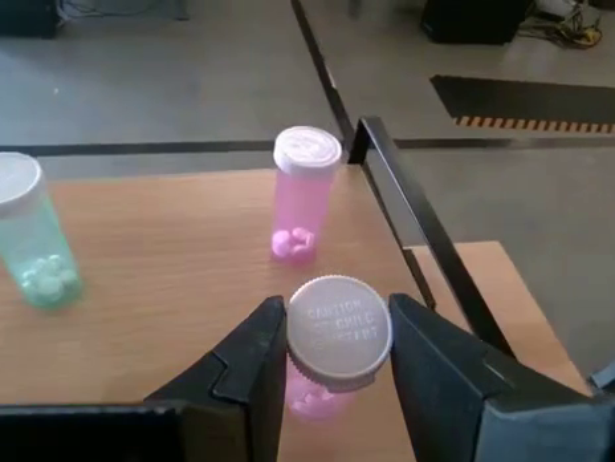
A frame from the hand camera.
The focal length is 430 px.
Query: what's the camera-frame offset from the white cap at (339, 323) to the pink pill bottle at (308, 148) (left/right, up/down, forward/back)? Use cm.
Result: left 0.6 cm, up 5.5 cm and forward 7.1 cm
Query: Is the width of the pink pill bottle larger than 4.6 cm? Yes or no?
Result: no
